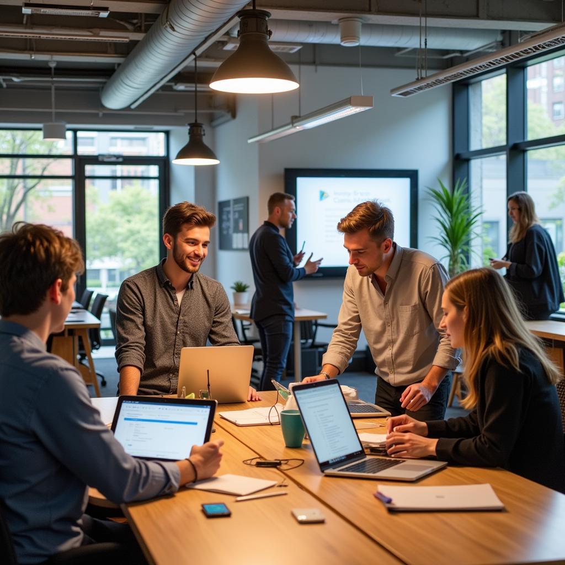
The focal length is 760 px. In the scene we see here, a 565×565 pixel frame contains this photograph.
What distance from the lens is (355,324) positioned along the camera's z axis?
3512 millimetres

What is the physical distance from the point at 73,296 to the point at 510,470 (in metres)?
1.44

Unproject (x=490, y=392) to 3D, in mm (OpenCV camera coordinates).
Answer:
(632, 334, 2303)

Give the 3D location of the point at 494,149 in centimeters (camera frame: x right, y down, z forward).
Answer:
(223, -140, 800)

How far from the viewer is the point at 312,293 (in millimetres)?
8461

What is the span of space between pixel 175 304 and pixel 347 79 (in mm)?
5720

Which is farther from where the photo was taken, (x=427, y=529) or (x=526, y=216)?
(x=526, y=216)

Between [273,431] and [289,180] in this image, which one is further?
[289,180]

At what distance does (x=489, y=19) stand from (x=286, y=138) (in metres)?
2.76

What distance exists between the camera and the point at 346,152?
8453 millimetres

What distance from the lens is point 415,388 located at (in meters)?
2.92

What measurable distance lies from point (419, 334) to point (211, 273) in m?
7.31

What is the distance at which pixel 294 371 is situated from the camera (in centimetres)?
758

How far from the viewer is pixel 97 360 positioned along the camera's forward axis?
1005 centimetres

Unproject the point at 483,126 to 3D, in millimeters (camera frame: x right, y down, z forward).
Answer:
(2212, -1720, 8352)

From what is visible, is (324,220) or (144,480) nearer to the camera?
(144,480)

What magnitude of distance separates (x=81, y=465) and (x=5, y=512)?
21 cm

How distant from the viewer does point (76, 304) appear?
9.02m

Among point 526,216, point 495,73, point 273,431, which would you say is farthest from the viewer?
point 495,73

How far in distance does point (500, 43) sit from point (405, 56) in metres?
1.31

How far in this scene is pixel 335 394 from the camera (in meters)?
2.45

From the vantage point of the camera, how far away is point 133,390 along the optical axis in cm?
305

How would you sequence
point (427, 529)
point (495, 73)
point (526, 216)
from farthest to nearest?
point (495, 73)
point (526, 216)
point (427, 529)
